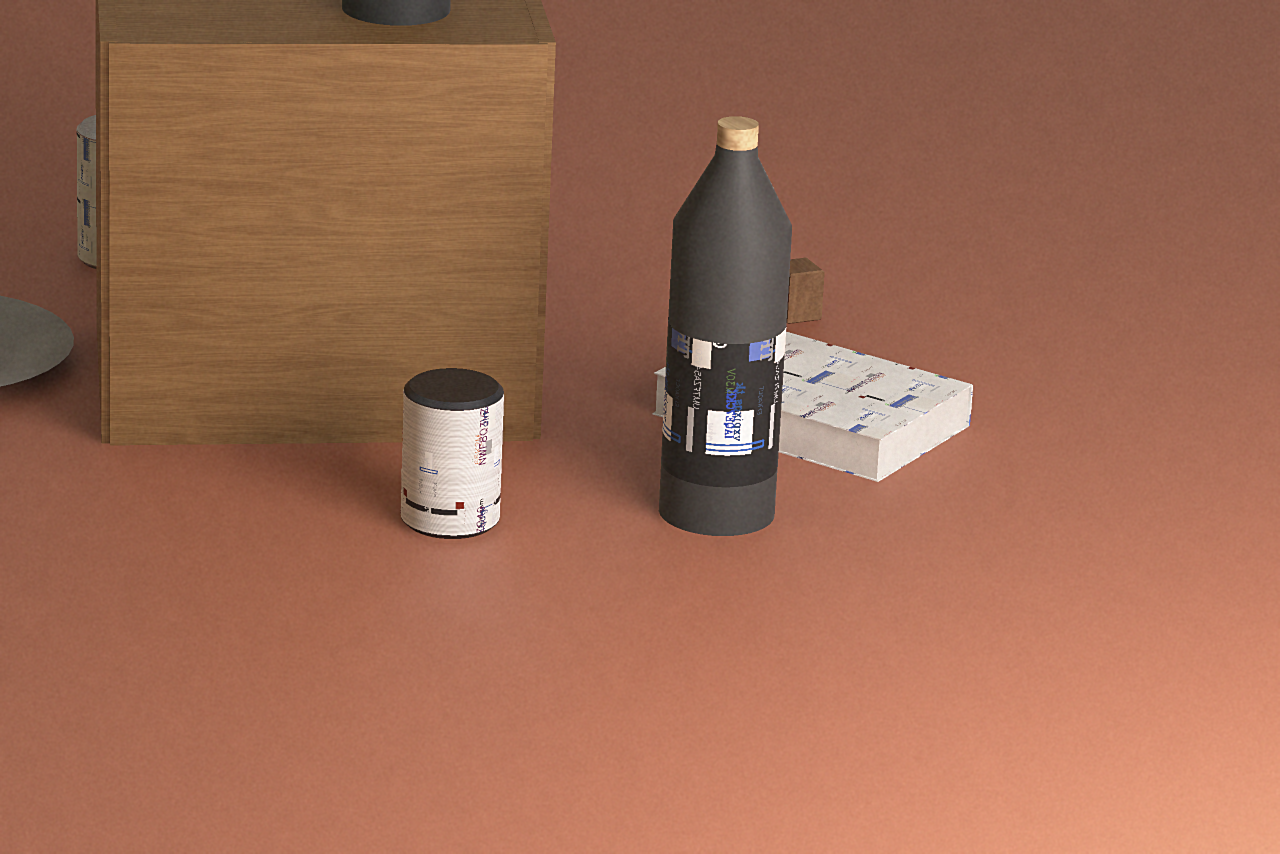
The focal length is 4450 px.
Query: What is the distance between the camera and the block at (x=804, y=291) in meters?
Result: 3.72 meters.
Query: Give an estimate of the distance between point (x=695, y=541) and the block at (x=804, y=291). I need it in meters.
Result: 0.46 meters.
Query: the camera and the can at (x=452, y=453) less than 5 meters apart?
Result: Yes.
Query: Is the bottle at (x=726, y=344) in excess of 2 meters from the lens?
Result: Yes.
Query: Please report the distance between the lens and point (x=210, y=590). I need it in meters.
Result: 3.20 meters.
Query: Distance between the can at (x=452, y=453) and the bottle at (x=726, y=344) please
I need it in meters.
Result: 0.22 meters.
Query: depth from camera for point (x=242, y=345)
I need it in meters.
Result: 3.41 meters.
